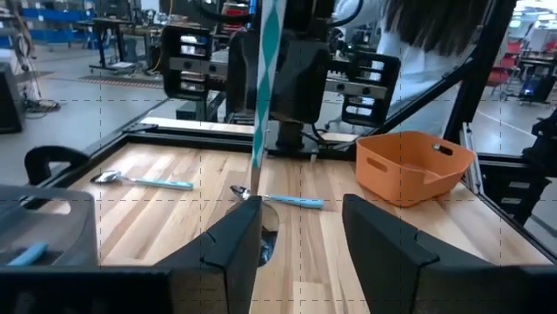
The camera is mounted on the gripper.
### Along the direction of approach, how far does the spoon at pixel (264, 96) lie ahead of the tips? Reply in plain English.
The forward distance from the fingertips along the approach axis to the spoon at pixel (264, 96) is 2.1 inches.

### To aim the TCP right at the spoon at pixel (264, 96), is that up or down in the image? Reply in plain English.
In the wrist camera image, pointing straight at the spoon at pixel (264, 96) requires the gripper to move up.

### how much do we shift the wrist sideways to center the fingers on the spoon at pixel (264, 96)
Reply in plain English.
The sideways correction needed to align the end effector with the spoon at pixel (264, 96) is 0.7 inches left.

